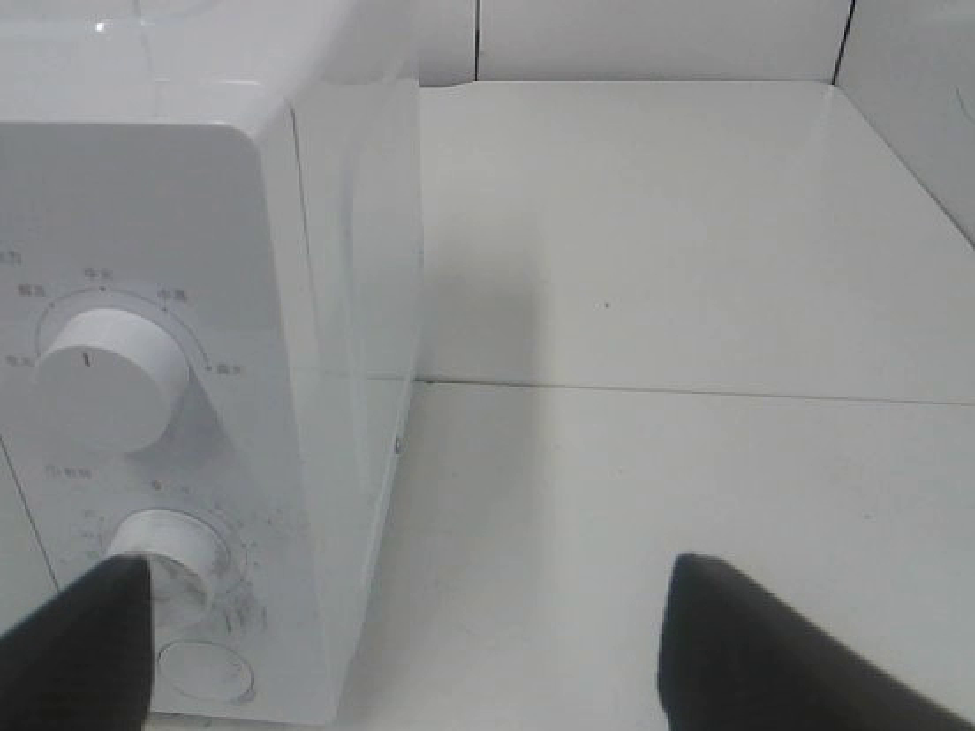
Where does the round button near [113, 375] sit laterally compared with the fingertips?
left 0.074 meters
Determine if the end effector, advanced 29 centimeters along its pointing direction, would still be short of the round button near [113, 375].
no
